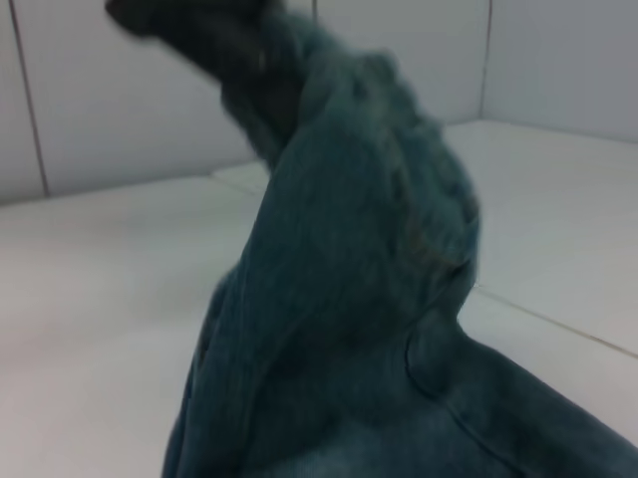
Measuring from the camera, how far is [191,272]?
0.52m

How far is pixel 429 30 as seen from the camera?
1.04 m

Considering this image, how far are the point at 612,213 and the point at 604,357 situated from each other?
323mm

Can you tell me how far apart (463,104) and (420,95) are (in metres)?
0.13

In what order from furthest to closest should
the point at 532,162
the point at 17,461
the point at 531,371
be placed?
1. the point at 532,162
2. the point at 531,371
3. the point at 17,461

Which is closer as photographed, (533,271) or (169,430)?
(169,430)

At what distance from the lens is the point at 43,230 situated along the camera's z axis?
2.049 ft

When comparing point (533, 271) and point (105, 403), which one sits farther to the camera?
point (533, 271)

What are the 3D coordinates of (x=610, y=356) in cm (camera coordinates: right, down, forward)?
(18.4, 7.5, 39.4)

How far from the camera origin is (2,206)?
705 mm

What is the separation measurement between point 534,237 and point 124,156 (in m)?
0.51

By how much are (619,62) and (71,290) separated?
896 millimetres

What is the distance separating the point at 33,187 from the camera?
28.40 inches

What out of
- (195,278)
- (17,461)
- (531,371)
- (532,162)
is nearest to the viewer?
(17,461)

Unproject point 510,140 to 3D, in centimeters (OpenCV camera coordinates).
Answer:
(31.5, -16.9, 103.1)

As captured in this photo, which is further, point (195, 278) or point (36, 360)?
point (195, 278)

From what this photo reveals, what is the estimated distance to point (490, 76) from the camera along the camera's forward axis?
116.8 centimetres

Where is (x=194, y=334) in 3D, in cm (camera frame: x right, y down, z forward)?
(-9.1, 6.6, 42.3)

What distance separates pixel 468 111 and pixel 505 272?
28.35 inches

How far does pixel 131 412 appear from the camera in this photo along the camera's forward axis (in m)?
0.34

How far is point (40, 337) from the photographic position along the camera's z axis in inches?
16.54

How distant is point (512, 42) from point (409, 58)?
225 mm

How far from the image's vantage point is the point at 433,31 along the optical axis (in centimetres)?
105.0
